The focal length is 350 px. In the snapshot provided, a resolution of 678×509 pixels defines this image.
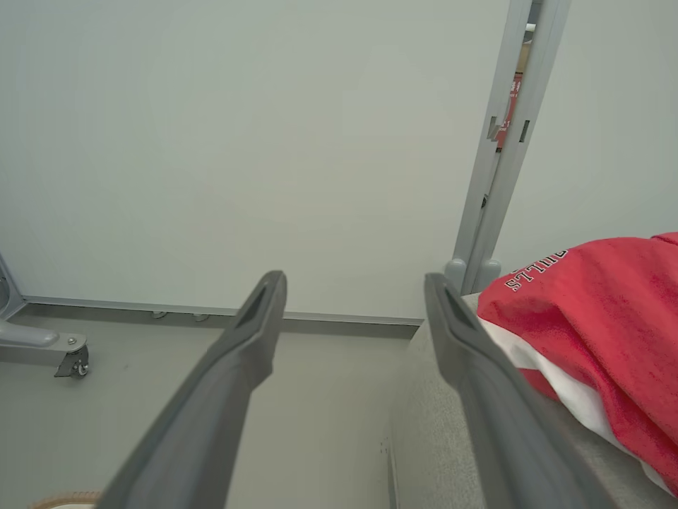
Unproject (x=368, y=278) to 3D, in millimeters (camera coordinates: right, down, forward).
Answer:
(65, 52, 743)

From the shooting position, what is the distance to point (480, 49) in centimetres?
53.9

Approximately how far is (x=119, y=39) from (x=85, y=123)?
16.2cm

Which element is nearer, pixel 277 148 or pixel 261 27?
pixel 261 27

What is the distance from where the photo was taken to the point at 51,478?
532 millimetres

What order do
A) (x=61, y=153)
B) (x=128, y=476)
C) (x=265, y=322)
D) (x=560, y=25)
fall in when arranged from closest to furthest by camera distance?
(x=128, y=476) < (x=265, y=322) < (x=560, y=25) < (x=61, y=153)

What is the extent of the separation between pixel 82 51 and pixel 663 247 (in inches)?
31.59

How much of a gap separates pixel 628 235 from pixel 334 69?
638mm

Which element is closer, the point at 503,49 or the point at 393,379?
the point at 503,49

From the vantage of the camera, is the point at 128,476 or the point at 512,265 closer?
the point at 128,476

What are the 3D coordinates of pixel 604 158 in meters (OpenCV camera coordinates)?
(0.465, -0.169, 0.597)

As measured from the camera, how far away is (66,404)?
66.1cm

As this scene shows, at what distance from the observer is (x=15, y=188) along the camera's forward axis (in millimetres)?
689

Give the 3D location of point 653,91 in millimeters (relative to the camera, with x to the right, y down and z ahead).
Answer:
(505, -263, 542)

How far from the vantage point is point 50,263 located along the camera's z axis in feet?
2.527

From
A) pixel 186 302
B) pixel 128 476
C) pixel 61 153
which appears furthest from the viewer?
pixel 186 302

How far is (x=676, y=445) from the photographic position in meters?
0.182

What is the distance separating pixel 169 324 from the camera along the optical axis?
0.882m

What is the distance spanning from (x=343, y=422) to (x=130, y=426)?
1.329ft

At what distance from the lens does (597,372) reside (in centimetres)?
22.8

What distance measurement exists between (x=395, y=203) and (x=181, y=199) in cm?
41.4

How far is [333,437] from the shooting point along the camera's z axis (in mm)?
616

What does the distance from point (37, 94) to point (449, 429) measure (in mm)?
819
